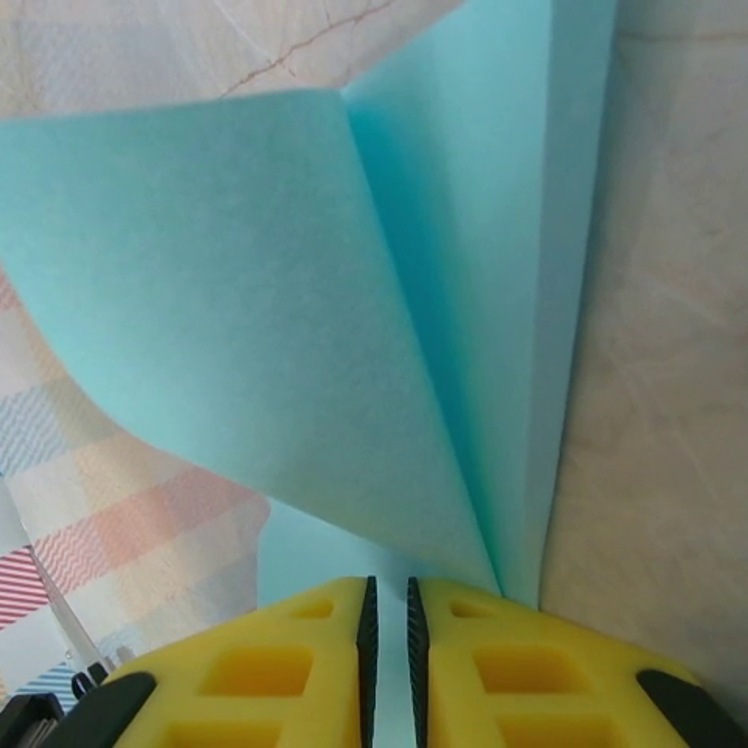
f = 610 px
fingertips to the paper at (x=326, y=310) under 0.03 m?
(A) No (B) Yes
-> A
